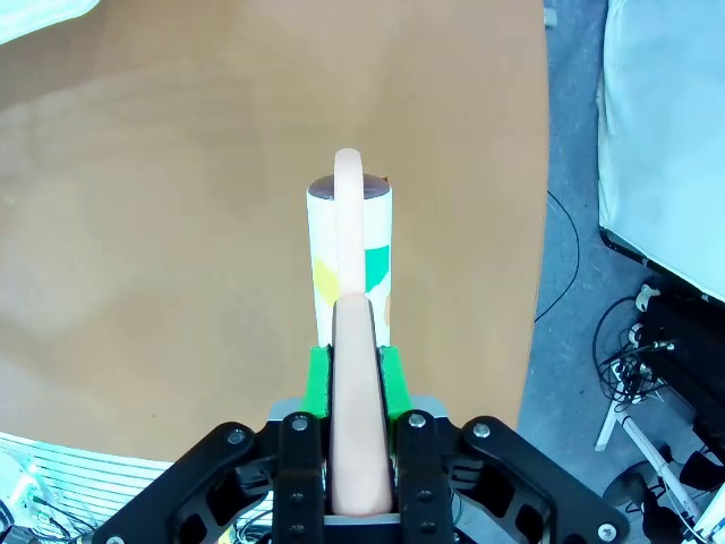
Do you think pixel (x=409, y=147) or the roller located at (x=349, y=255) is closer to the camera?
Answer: The roller located at (x=349, y=255).
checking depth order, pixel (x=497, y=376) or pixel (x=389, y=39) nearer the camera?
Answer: Pixel (x=389, y=39).
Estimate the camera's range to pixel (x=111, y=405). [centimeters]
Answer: About 45.3 centimetres.
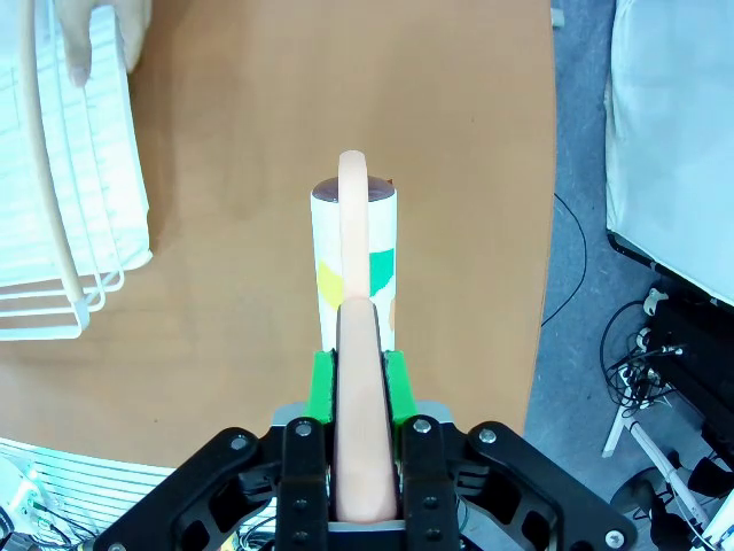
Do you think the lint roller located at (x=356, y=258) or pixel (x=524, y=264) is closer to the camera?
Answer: The lint roller located at (x=356, y=258).
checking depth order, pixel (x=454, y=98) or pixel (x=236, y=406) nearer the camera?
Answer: Pixel (x=454, y=98).
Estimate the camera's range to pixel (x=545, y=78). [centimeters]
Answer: About 34.8 centimetres.
